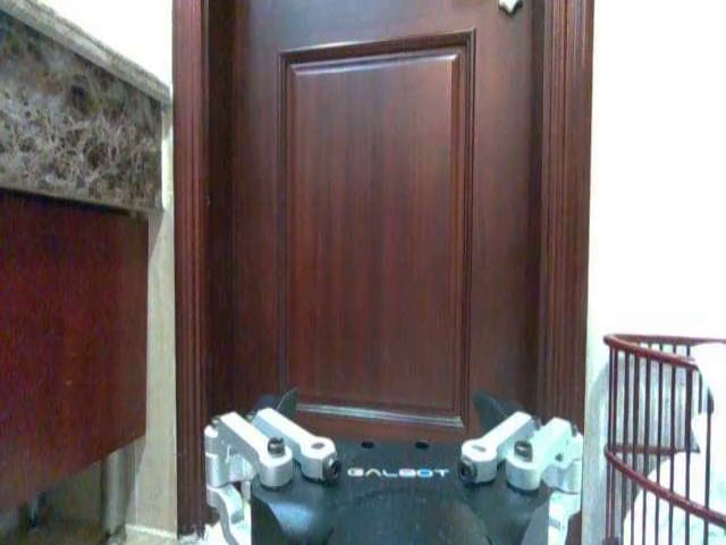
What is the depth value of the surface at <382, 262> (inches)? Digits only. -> 31.9
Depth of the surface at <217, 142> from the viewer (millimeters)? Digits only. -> 812
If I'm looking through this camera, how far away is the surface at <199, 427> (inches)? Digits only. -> 31.0
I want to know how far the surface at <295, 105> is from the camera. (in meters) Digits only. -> 0.837
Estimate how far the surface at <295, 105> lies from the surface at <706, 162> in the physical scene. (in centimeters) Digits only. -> 77.1
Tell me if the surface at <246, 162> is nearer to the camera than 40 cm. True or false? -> false
